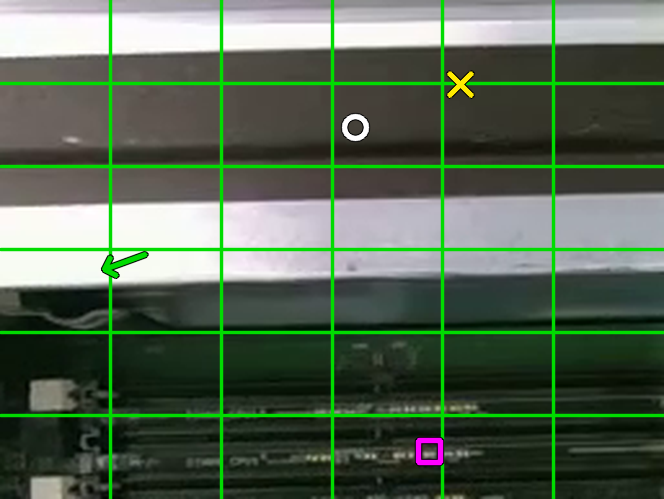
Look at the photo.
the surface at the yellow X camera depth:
8.3 cm
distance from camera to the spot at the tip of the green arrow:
8.5 cm
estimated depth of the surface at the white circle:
8.4 cm
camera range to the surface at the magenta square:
22.5 cm
